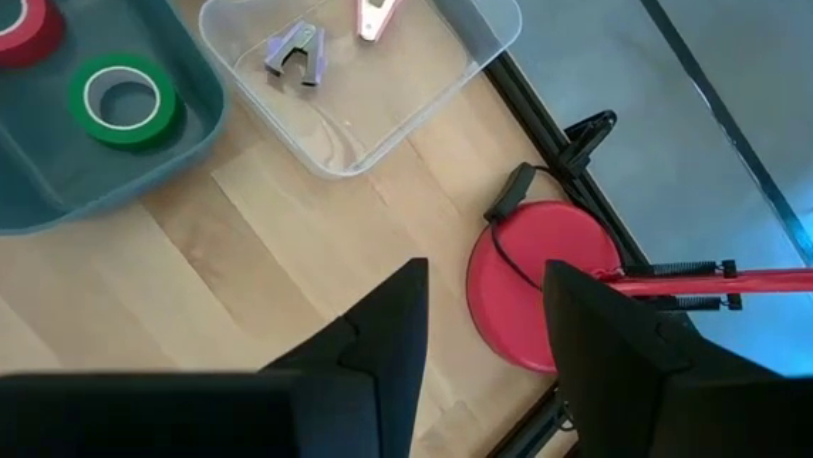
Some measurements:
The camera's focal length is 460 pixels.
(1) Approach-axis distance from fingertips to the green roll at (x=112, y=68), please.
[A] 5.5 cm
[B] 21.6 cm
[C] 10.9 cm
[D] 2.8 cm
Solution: [B]
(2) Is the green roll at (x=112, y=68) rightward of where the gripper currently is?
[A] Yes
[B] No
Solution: [B]
